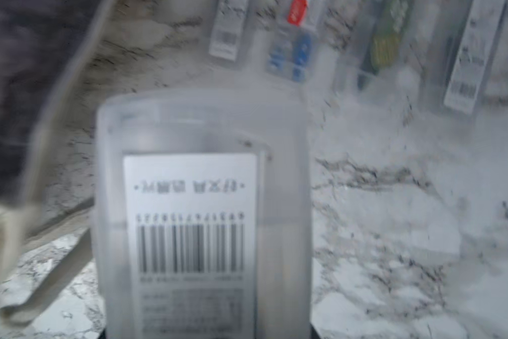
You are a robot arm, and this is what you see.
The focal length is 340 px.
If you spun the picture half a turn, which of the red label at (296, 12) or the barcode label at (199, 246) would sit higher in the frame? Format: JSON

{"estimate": "the barcode label"}

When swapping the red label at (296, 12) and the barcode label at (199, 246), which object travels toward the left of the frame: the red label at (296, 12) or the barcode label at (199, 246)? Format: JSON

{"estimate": "the red label"}

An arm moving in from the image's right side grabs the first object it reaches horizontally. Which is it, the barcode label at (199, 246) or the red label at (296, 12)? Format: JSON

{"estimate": "the red label"}

